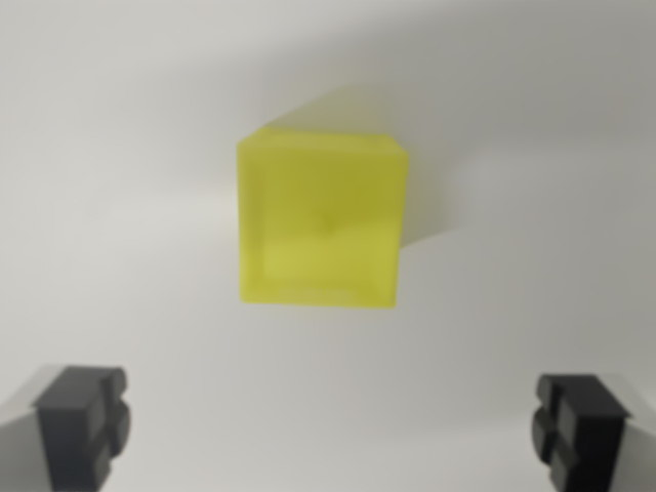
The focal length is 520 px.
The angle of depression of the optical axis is 71°.
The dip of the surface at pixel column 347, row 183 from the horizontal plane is 3°.
